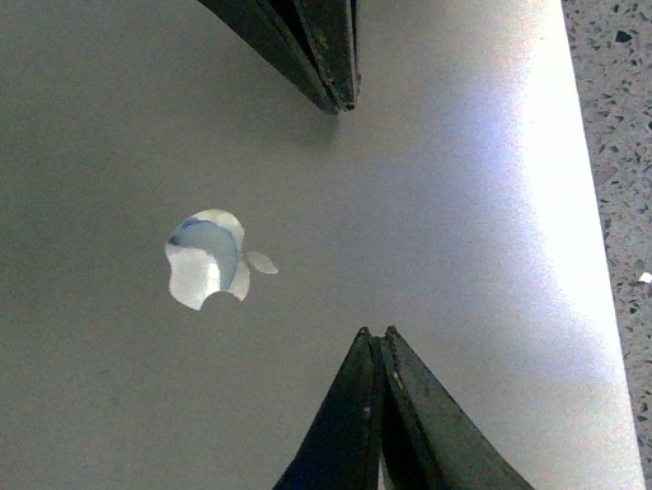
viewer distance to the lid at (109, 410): 6.9 inches.
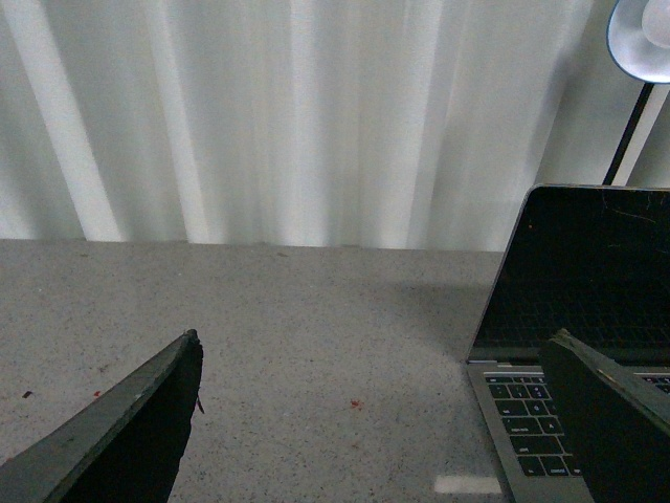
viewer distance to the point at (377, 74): 20.0 inches.
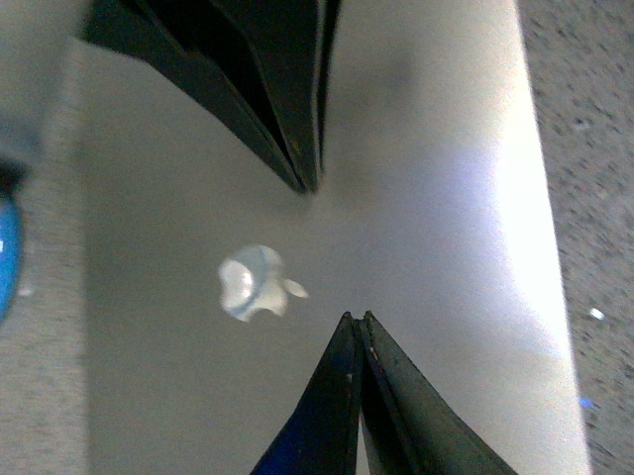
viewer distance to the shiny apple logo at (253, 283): 7.1 inches.
